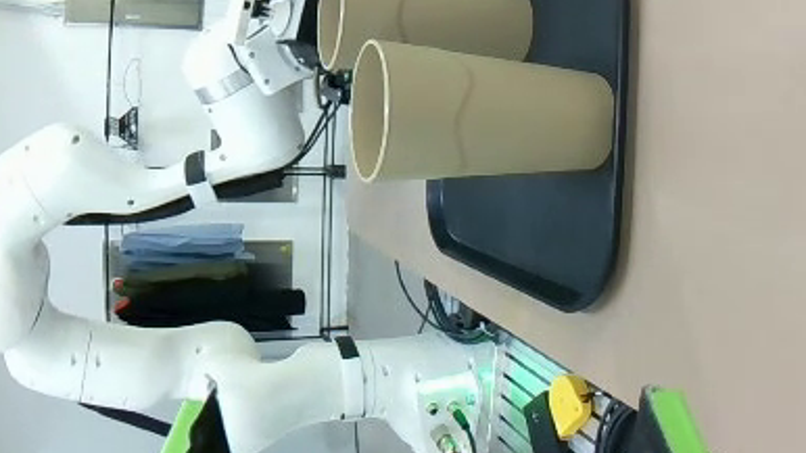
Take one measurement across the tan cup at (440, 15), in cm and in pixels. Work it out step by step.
Physical span ≈ 16.8 cm
Edges: (320, 15), (531, 15)
Span in pixels = 531 − 320 = 211 px
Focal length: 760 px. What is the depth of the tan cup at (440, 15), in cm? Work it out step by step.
Depth = focal length × physical span ÷ span in pixels = 760 × 16.8 ÷ 211 = 60.5 cm
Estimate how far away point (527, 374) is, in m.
0.901
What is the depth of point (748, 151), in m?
0.365
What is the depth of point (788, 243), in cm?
33.7
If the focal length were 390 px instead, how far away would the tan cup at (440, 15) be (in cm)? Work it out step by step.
Depth = focal length × physical span ÷ span in pixels = 390 × 16.8 ÷ 211 = 31.1 cm
